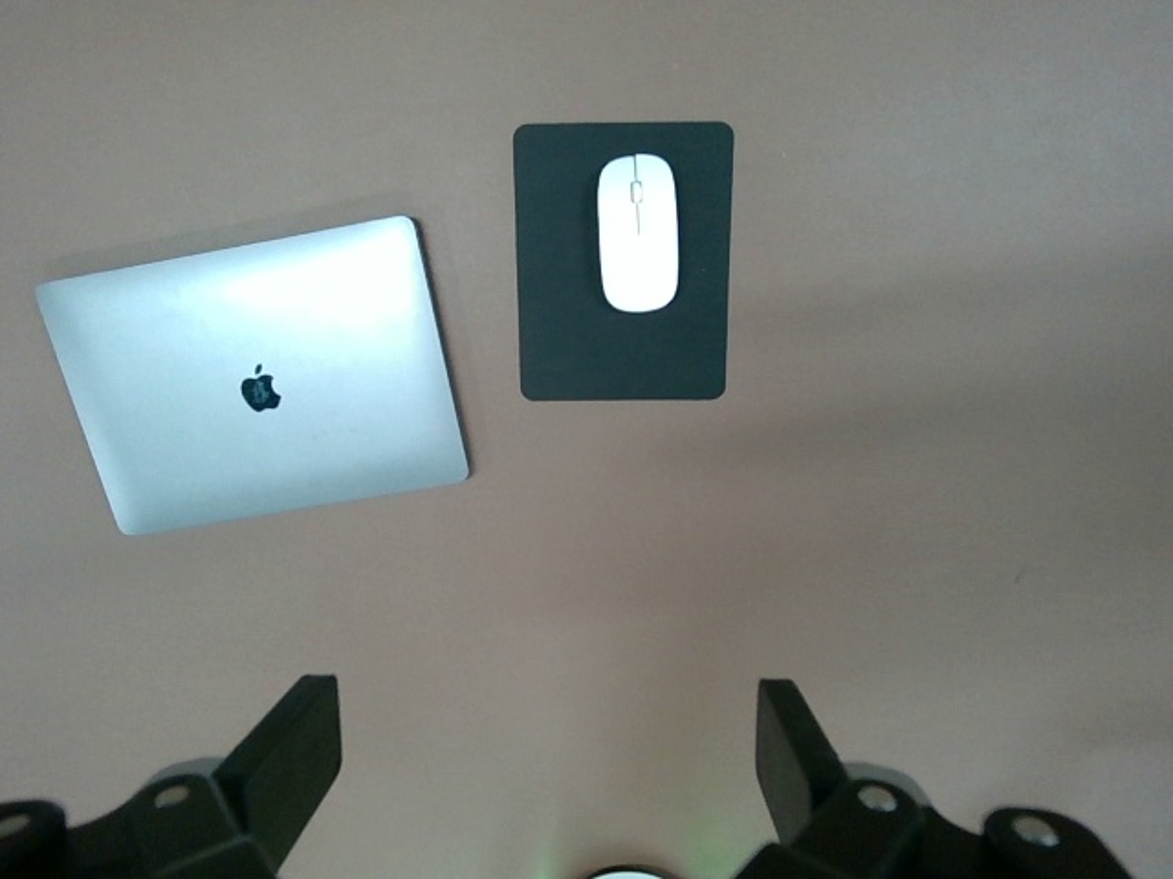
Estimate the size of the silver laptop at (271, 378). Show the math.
Real span ~ 30.6 cm
Edge pixels: (80, 415), (440, 346)
Span in the image = sqrt((440 - 80)**2 + (415 - 346)**2) = 367 px
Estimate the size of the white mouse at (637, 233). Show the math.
Real span ~ 11.3 cm
Edge pixels: (637, 154), (637, 312)
Span in the image = 312 - 154 = 158 px
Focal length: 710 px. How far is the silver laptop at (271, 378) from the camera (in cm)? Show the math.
Depth = focal length * real span / span in the image = 710 * 30.6 / 367 = 59.2 cm
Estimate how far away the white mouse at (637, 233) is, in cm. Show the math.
Depth = focal length * real span / span in the image = 710 * 11.3 / 158 = 50.8 cm
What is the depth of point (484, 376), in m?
0.574
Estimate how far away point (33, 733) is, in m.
0.656
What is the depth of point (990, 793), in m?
0.668
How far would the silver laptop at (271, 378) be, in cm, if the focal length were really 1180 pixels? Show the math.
Depth = focal length * real span / span in the image = 1180 * 30.6 / 367 = 98.4 cm
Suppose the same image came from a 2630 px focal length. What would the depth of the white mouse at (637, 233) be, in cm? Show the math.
Depth = focal length * real span / span in the image = 2630 * 11.3 / 158 = 188.1 cm
